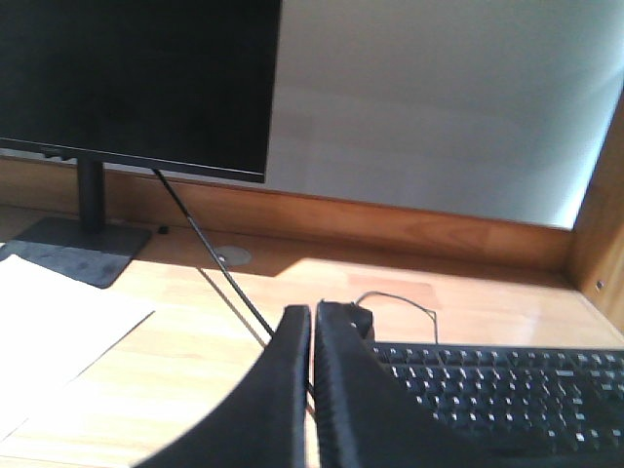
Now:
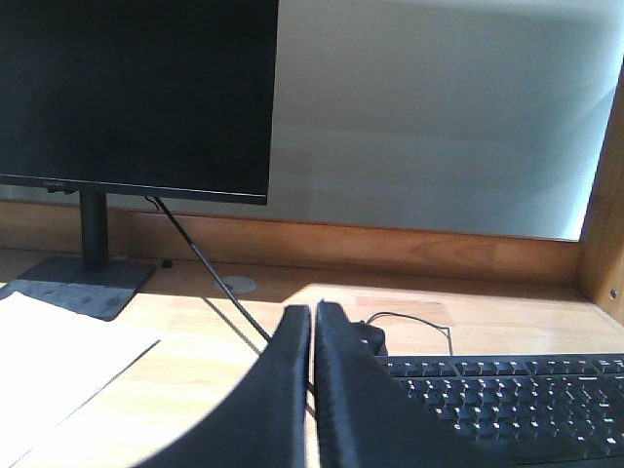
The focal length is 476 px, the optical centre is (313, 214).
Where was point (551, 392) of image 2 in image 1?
[528, 385]
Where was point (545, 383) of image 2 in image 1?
[523, 376]
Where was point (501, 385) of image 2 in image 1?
[481, 376]
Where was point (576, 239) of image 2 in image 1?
[569, 227]
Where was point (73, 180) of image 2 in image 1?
[70, 147]
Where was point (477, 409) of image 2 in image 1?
[455, 400]
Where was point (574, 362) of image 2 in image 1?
[554, 355]
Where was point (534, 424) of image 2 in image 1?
[509, 417]
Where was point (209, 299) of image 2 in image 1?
[203, 270]
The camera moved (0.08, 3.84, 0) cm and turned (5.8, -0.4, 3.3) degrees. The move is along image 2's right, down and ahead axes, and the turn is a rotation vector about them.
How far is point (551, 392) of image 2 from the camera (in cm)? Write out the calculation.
Match in image 1: (528, 385)
Lens distortion: small
Corrected for the turn = (528, 385) rotated by (-5.8, 0.4, -3.3) degrees = (552, 429)
Disparity in y = 429 - 392 = 37 px
Pixels from centre = 429 - 214 = 215 px
Depth = (focal length * move down - pixels from centre * move ahead) / disparity = (476 * 3.84 - 215 * 0) / 37 = (1827.84 - 0) / 37 = 1827.84 / 37 = 49.4 cm
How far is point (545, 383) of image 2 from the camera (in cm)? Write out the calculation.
Match in image 1: (523, 376)
Lens distortion: small
Corrected for the turn = (523, 376) rotated by (-5.8, 0.4, -3.3) degrees = (546, 419)
Disparity in y = 419 - 383 = 36 px
Pixels from centre = 419 - 214 = 205 px
Depth = (focal length * move down - pixels from centre * move ahead) / disparity = (476 * 3.84 - 205 * 0) / 36 = (1827.84 - 0) / 36 = 1827.84 / 36 = 50.8 cm
